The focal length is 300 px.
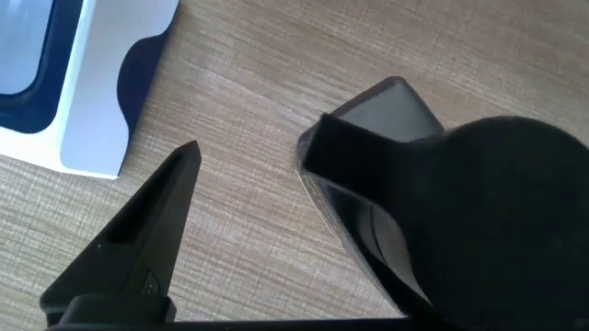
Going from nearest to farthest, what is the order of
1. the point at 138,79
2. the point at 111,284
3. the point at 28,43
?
1. the point at 111,284
2. the point at 28,43
3. the point at 138,79

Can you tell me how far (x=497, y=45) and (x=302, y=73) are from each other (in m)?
0.120

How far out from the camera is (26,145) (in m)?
0.107

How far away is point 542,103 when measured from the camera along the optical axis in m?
0.179

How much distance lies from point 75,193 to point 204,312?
0.097 metres

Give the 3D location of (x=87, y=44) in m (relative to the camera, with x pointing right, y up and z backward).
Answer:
(-0.074, 0.043, -0.108)

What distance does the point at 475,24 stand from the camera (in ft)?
0.586

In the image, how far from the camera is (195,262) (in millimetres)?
165

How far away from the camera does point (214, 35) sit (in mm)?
168

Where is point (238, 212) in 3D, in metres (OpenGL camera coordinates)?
(-0.030, -0.028, -0.167)

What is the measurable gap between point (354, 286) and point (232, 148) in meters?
0.104

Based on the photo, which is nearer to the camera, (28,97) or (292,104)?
(28,97)

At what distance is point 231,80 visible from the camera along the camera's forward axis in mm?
169

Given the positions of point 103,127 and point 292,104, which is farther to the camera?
point 292,104

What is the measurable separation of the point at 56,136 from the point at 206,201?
0.249ft

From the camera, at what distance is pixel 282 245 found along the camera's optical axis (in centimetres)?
16.7

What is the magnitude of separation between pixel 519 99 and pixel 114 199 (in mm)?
242

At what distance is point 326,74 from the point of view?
0.172 metres

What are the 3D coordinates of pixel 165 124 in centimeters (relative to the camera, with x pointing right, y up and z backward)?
(-7.1, 2.1, -16.5)

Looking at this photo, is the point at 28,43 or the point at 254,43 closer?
the point at 28,43

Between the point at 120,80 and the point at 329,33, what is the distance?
0.113m

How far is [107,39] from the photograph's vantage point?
4.56 inches

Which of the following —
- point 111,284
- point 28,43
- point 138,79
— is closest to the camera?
point 111,284
